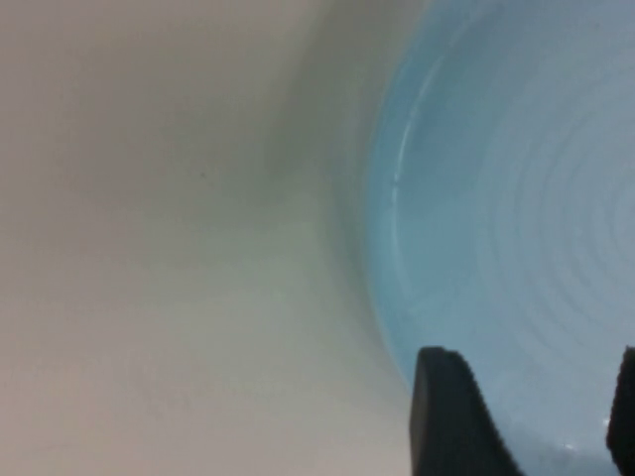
Input: Would you say point <529, 25> lies more than 3 in from where the camera is? Return a boolean.
Output: true
Input: Give me the direct distance from the plate at pixel <516, 249> to point <529, 25>. A rough figure will do.
Output: roughly 3 in
Input: Find the distance between point <276, 128> and the camera. A rough figure will do.
Output: roughly 7 in
Input: what depth is the plate at pixel <516, 249> at
A rough figure will do.
Output: roughly 7 in
Input: how far away is point <366, 41> from point <557, 329>
A rough figure will do.
Output: roughly 4 in
Input: distance camera point <476, 131>
A rough figure will do.
Output: roughly 7 in
Input: camera to point <557, 329> distance pls
A rough figure will do.
Output: roughly 8 in
